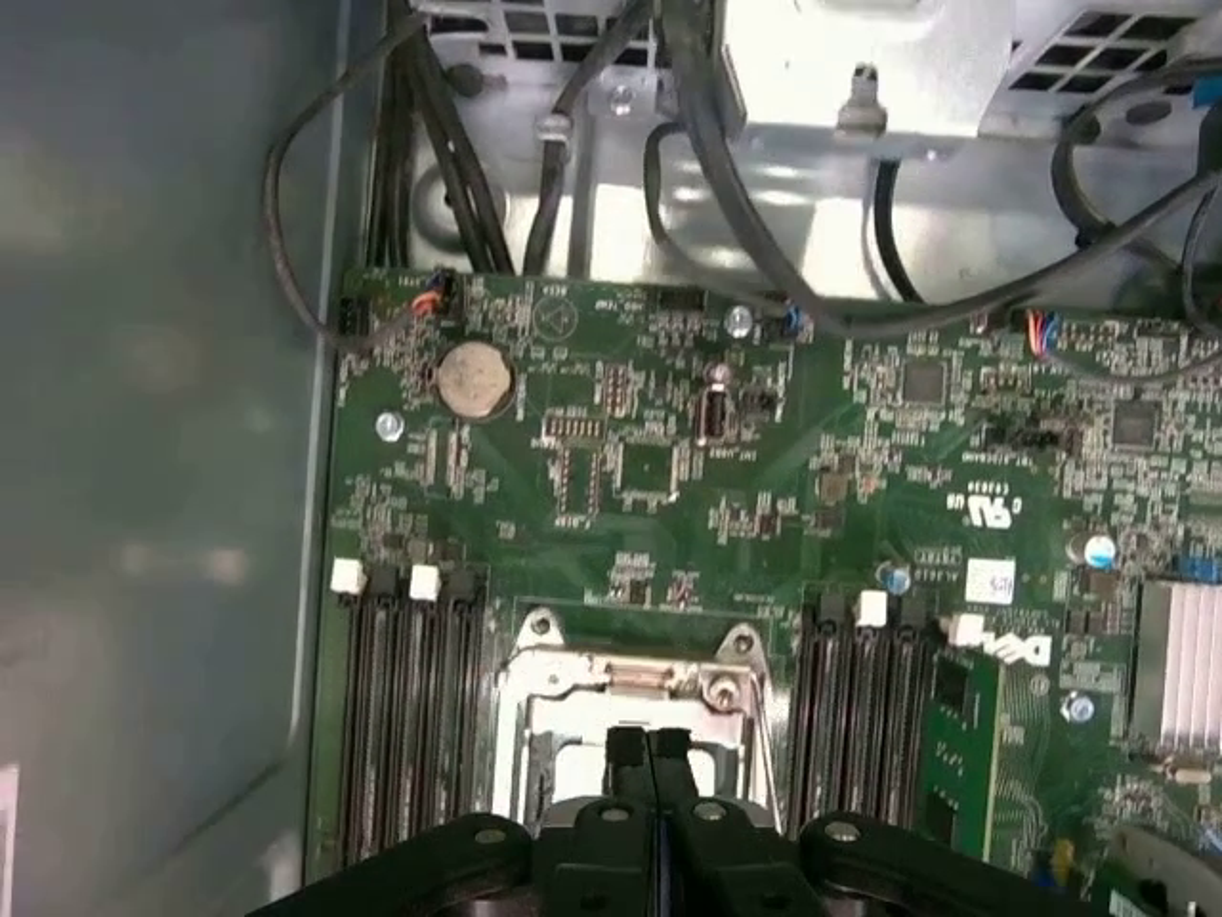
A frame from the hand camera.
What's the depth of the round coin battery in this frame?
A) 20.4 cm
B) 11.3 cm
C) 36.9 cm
A
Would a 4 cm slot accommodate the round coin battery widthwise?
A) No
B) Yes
B
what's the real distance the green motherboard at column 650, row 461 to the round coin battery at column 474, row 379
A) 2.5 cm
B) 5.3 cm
B
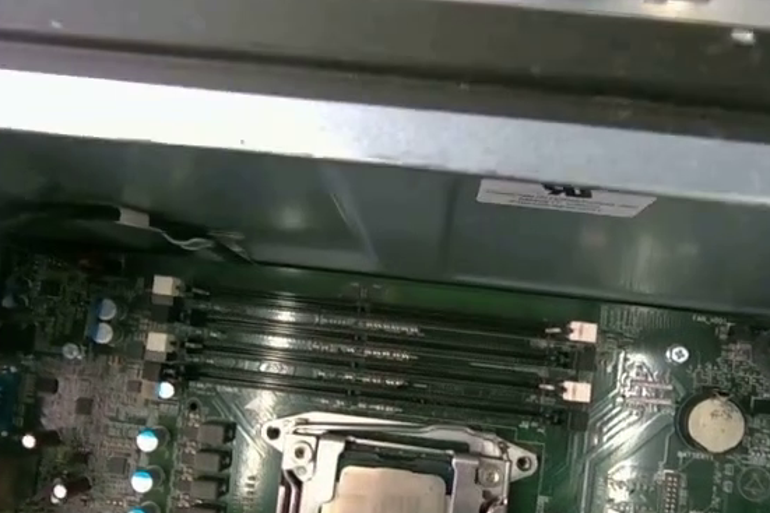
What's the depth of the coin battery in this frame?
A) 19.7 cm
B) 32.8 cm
A
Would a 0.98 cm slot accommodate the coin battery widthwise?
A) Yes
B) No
B
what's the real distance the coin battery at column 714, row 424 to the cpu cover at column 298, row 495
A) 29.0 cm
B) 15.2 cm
B
